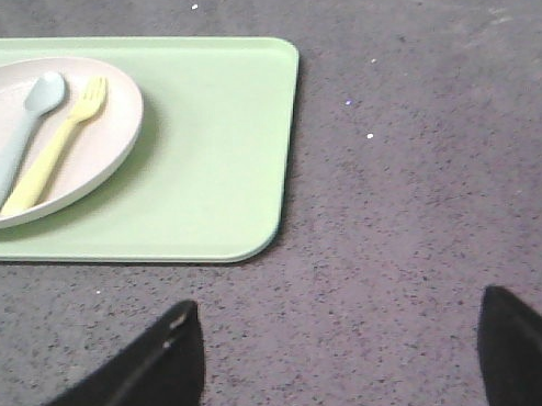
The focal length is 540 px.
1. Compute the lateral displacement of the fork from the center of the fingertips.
Left by 23.5 cm.
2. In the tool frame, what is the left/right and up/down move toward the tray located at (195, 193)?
Left by 11.1 cm, down by 7.9 cm.
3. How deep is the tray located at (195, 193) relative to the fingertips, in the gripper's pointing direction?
Around 28.5 cm.
